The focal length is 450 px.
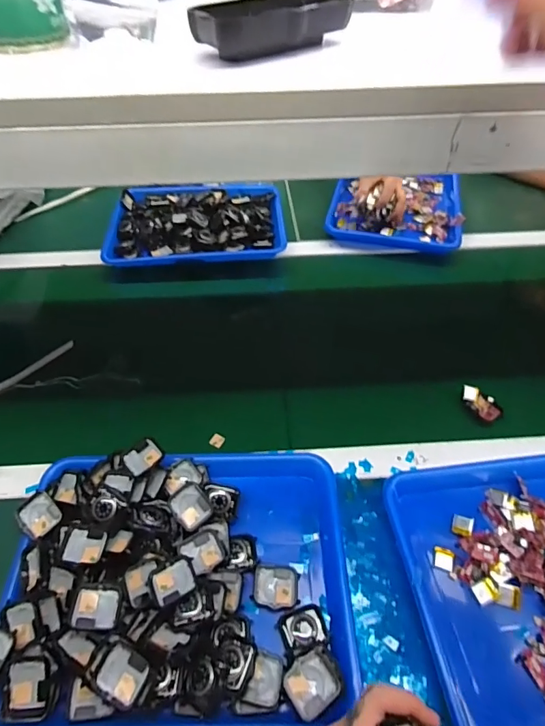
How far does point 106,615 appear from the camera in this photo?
1.365ft

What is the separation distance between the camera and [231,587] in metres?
0.455

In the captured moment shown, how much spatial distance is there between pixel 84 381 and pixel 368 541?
0.428 meters

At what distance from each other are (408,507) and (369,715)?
0.713 ft

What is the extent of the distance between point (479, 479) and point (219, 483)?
0.299 meters

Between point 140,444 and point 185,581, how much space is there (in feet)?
0.490

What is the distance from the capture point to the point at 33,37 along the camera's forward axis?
0.929 feet

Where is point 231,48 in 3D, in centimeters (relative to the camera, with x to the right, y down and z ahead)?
(-2.5, -19.5, 26.1)

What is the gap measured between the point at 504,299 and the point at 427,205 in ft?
0.978

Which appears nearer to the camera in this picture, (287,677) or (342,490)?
(287,677)

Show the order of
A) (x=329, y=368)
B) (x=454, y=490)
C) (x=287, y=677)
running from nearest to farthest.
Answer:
1. (x=287, y=677)
2. (x=454, y=490)
3. (x=329, y=368)

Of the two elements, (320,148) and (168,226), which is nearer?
(320,148)

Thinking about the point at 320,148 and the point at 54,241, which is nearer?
the point at 320,148

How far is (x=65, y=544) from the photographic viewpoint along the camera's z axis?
44.0 centimetres

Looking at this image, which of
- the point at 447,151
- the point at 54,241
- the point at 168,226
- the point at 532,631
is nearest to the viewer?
the point at 447,151

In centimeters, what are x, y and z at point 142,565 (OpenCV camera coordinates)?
(-12.6, 19.3, 44.0)

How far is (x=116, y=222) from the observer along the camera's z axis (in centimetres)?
80.8

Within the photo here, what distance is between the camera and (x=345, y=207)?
0.828 metres

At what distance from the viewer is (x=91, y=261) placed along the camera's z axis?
2.533ft

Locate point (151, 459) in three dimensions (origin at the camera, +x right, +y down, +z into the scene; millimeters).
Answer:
(-135, 105, 498)

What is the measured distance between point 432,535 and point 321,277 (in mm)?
453

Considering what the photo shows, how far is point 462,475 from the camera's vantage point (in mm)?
539

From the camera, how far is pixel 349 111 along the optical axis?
27.7cm
